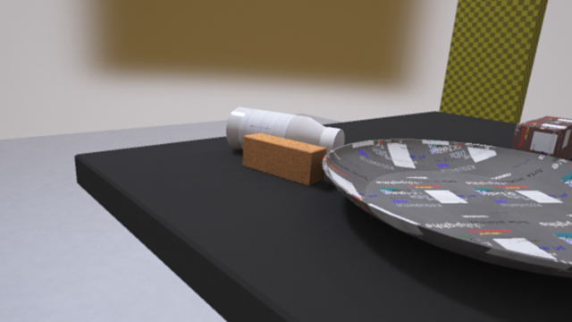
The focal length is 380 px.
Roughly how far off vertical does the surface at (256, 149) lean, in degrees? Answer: About 0°.
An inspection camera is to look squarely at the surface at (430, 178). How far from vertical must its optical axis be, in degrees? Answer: About 0°.
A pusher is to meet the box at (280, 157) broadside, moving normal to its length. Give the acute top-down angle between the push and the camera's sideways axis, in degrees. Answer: About 53°.
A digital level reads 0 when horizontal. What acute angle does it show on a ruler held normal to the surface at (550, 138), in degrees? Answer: About 0°.
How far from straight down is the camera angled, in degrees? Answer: About 74°.
